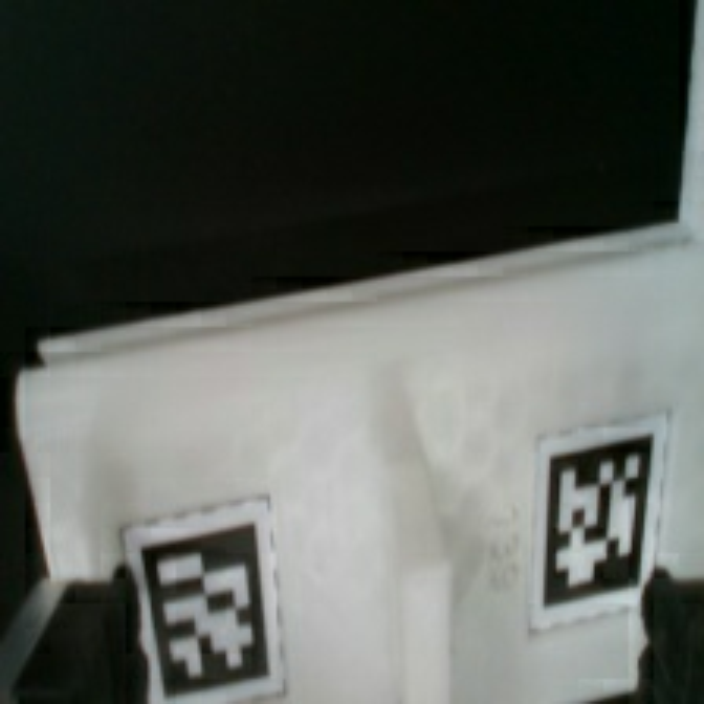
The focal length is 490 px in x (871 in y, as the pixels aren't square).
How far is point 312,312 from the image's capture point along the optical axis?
8.5 cm

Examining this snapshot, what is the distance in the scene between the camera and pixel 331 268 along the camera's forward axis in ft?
0.30

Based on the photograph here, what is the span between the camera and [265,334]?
0.270ft

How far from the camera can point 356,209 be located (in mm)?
90

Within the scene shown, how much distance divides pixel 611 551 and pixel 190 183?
8.9 cm

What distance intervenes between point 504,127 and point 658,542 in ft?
0.18

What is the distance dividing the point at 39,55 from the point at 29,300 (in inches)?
0.96

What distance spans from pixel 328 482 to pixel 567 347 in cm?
4.4

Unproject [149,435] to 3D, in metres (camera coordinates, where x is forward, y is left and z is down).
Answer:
(0.083, 0.035, 0.008)

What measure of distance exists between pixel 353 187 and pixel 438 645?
1.81 inches

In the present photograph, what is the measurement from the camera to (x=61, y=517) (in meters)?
0.08

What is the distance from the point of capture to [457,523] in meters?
0.09

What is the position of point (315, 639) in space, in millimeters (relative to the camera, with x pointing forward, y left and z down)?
(95, 8, 32)

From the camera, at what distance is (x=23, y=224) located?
0.09 metres

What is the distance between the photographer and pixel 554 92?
8.9cm

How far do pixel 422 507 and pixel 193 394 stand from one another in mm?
39

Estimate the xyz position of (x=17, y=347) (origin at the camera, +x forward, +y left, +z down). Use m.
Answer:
(0.090, 0.061, 0.000)

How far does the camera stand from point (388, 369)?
85 millimetres
